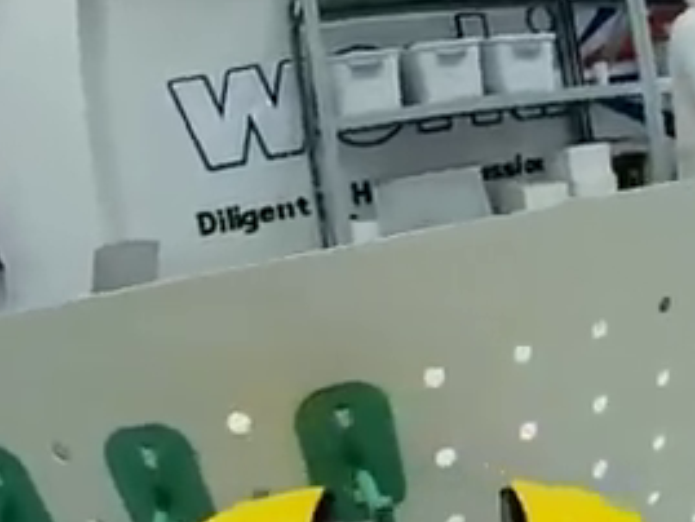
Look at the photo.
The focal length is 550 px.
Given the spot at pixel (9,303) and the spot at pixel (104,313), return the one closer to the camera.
spot at pixel (104,313)
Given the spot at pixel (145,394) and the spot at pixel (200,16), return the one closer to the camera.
spot at pixel (145,394)
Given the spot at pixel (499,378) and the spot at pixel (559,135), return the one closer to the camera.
spot at pixel (499,378)
